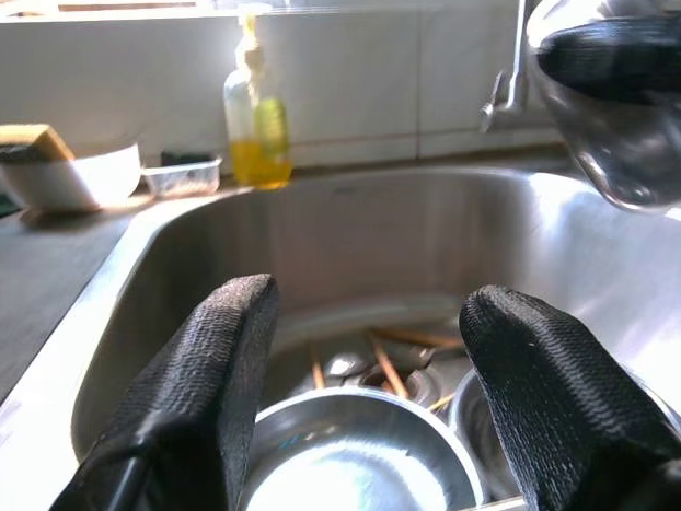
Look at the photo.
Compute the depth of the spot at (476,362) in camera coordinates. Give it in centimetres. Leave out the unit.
9.7
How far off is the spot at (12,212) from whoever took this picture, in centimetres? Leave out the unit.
47.5
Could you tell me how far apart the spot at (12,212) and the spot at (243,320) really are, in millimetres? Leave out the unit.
526
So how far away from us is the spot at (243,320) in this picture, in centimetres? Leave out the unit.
7.4
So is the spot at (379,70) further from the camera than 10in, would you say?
Yes.
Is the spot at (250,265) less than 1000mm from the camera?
Yes.
